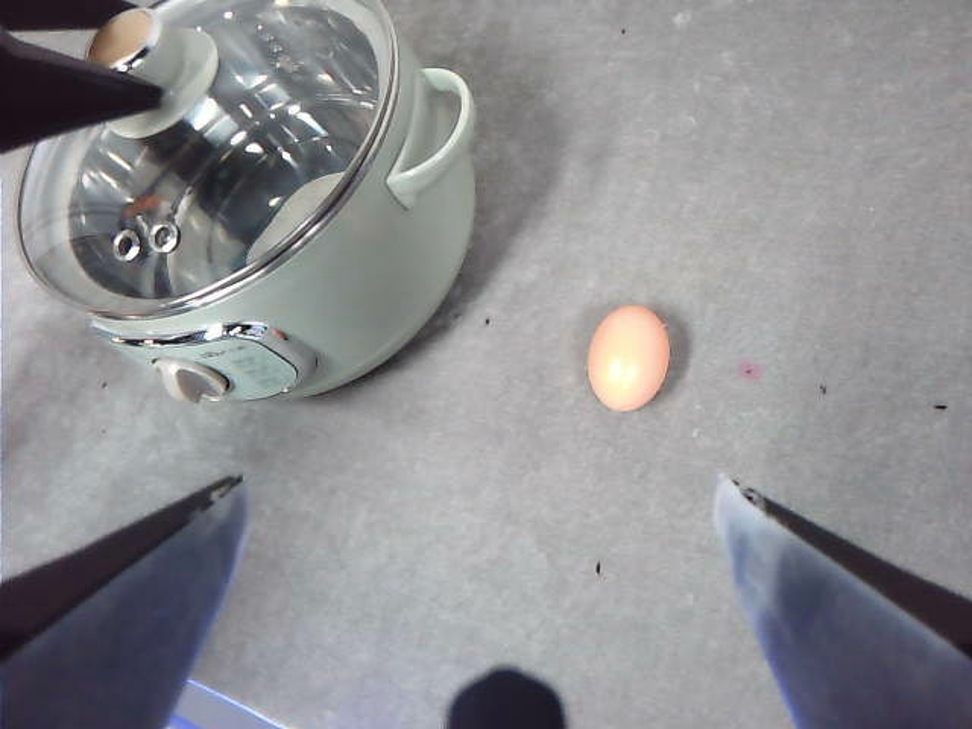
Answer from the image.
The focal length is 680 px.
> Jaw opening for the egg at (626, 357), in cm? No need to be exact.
around 4 cm
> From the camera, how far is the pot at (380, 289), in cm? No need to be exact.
around 37 cm
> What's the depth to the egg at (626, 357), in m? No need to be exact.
around 0.36 m
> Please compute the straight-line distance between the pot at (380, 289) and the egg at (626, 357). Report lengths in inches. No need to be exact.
around 5 in
